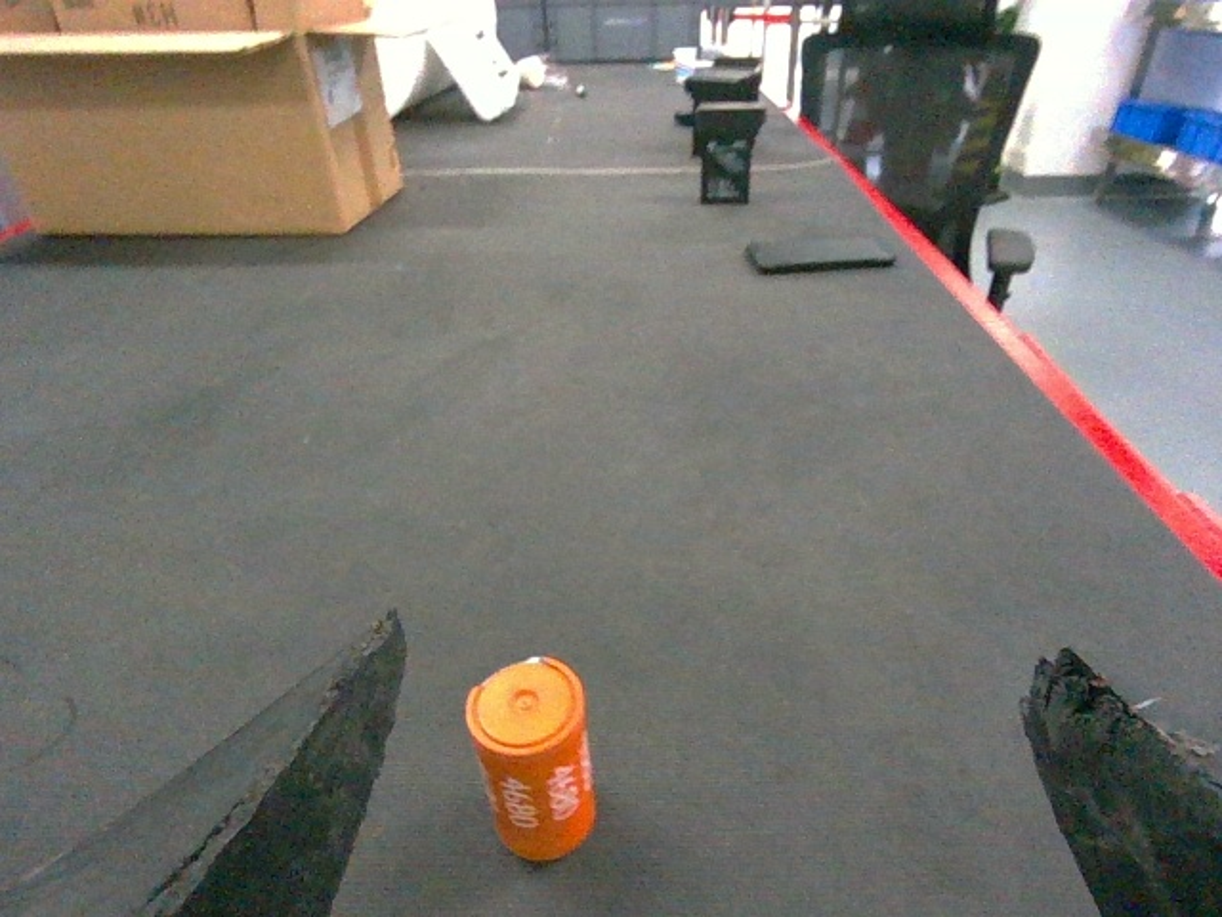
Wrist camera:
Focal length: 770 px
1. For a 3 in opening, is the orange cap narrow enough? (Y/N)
Y
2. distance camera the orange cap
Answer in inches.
11.0
